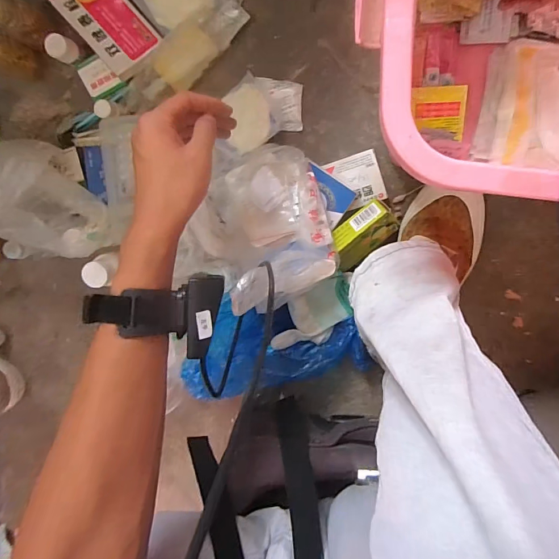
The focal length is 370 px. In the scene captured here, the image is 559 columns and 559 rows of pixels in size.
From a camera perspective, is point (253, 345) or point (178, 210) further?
point (253, 345)

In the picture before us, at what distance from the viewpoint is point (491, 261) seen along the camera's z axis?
0.505 m

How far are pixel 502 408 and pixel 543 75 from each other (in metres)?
0.363

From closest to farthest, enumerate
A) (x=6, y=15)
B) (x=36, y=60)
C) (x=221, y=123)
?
(x=221, y=123) → (x=6, y=15) → (x=36, y=60)

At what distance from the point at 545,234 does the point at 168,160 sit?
0.490 m

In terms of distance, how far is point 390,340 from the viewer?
1.006 feet

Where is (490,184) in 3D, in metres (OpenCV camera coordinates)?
(0.145, -0.066, 0.238)

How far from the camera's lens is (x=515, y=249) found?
495 mm

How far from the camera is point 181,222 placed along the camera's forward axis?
30.3 cm

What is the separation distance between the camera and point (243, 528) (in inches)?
18.15

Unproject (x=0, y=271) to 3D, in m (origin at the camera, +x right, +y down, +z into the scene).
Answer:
(-0.440, -0.018, 0.614)

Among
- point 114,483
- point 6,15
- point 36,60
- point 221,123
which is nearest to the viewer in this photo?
point 114,483

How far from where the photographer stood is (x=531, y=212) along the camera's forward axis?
472mm

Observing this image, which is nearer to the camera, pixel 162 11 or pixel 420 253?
pixel 420 253

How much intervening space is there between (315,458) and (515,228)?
1.314ft

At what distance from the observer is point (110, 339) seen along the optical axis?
11.37 inches

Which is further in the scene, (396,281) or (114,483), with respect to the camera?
(396,281)

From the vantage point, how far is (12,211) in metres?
0.460

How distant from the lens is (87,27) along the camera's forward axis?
0.465 m

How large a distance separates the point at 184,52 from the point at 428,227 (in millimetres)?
395

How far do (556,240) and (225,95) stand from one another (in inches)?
19.50

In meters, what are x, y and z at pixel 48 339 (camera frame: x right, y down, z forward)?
(-0.385, 0.093, 0.659)

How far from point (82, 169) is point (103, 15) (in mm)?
209
